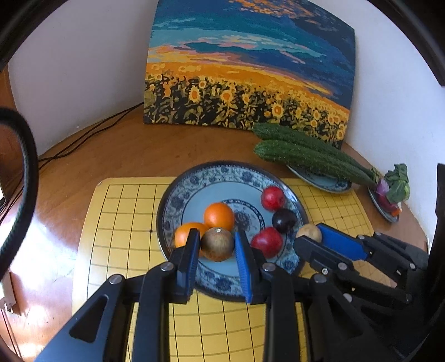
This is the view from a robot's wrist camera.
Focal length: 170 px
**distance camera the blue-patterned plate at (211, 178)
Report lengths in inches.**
About 8.7 in.

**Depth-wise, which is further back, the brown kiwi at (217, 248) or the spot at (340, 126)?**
The spot at (340, 126).

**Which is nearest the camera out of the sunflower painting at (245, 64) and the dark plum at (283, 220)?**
The dark plum.

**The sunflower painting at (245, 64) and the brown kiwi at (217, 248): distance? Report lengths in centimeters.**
About 32.2 cm.

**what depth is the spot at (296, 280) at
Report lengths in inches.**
About 2.7 in.

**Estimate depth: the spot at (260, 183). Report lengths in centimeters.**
About 22.6 cm.

